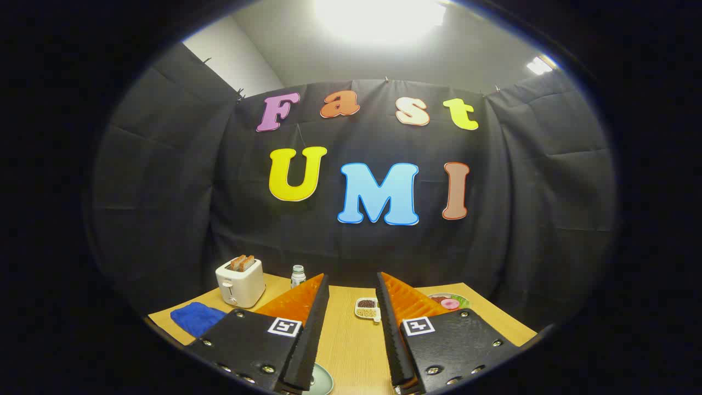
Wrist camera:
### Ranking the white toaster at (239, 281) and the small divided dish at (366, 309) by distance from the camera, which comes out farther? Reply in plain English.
The small divided dish is the farther one.

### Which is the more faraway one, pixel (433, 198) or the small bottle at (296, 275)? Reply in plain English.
I'd go with pixel (433, 198).

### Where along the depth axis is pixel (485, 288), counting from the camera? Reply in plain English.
About 0.680 metres.

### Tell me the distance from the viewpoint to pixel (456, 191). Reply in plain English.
Estimated at 0.685 metres.

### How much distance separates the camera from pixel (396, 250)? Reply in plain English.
It's about 0.719 metres away.

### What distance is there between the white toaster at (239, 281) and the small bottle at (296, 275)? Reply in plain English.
Close to 0.197 metres.

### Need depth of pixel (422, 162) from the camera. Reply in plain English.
0.687 metres, roughly.

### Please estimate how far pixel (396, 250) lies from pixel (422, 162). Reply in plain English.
Just about 0.437 metres.

